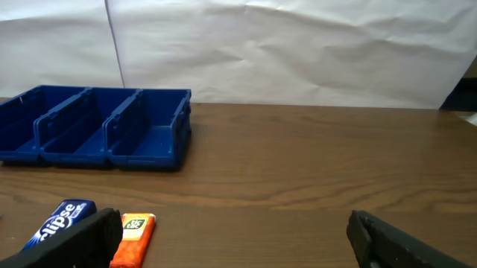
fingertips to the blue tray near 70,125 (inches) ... 17
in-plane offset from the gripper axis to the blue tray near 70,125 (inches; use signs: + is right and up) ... [-11, -4]
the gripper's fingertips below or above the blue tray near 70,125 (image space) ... below
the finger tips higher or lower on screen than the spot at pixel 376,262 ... higher
